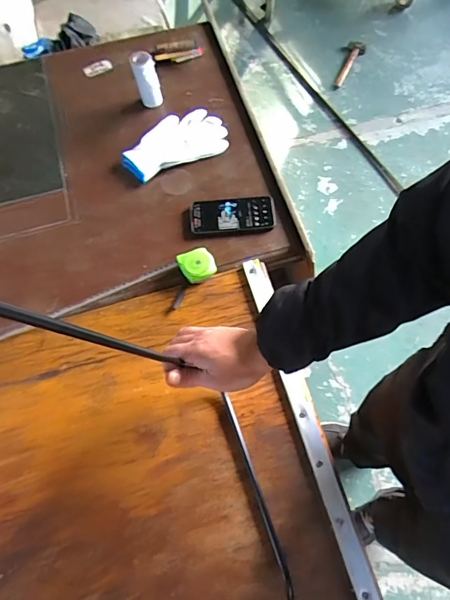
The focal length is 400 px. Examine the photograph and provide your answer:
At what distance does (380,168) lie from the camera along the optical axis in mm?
1739

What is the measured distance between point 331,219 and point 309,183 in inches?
8.35

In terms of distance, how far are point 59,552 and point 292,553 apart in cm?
33.1

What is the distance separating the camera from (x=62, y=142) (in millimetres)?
914

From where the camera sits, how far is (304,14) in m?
2.361

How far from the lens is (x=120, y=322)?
72.1 centimetres

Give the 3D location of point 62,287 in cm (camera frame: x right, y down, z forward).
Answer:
(-28.9, -2.1, 75.0)

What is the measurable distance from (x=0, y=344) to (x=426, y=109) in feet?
6.601

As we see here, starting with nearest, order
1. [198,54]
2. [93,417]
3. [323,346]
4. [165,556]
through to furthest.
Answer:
[323,346]
[165,556]
[93,417]
[198,54]

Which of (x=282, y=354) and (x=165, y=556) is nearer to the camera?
(x=282, y=354)

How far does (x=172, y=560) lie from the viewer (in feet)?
1.876

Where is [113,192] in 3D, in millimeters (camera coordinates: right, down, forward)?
(-222, -219, 841)

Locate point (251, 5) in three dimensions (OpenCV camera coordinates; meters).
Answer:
(0.157, -1.673, 2.297)

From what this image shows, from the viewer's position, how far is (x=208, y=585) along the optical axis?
559mm

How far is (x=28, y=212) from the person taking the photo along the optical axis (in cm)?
82.4

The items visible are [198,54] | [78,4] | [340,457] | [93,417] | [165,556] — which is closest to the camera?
[165,556]

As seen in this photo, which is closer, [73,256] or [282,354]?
[282,354]

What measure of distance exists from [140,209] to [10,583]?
0.635 meters

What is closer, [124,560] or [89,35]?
[124,560]

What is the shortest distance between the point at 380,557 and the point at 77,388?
1.071 meters

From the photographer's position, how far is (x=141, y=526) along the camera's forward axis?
0.591 metres

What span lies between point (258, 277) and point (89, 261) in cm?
30.9

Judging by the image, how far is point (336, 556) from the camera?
0.549m
